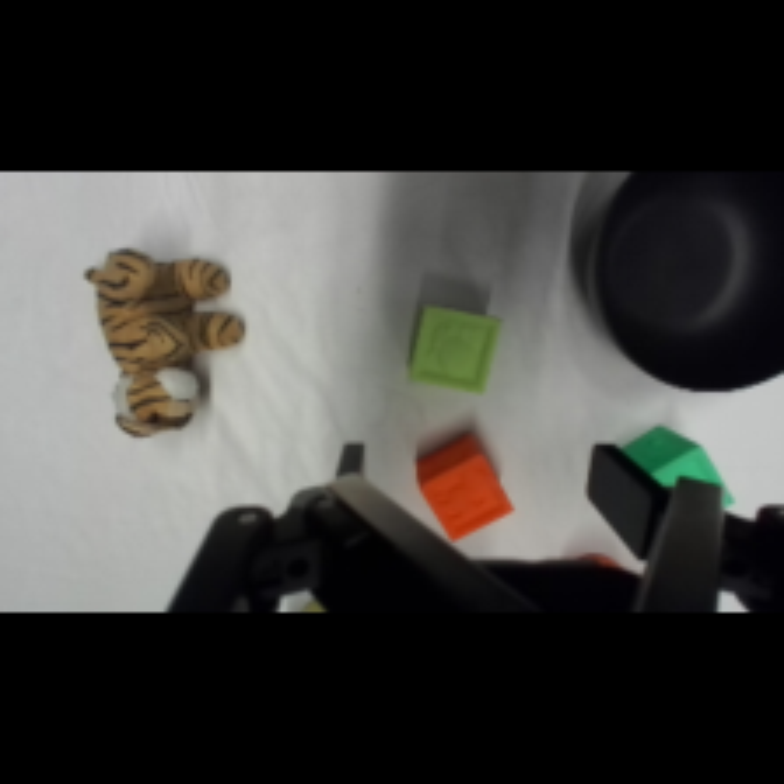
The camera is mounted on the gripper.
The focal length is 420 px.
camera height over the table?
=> The camera is 0.353 m above the table.
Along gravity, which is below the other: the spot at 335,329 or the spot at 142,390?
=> The one that's lower is the spot at 335,329.
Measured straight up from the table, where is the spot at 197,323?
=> Relative to the table, the height of the spot at 197,323 is 0.020 m.
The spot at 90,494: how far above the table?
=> The spot at 90,494 is 0.000 m above the table.
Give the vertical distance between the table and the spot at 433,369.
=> The spot at 433,369 is 0.049 m above the table.
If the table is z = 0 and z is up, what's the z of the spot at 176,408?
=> Relative to the table, the height of the spot at 176,408 is 0.050 m.
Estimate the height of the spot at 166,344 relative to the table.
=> The spot at 166,344 is 0.070 m above the table.
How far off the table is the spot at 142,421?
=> The spot at 142,421 is 0.055 m above the table.
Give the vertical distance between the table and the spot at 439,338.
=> Relative to the table, the height of the spot at 439,338 is 0.051 m.
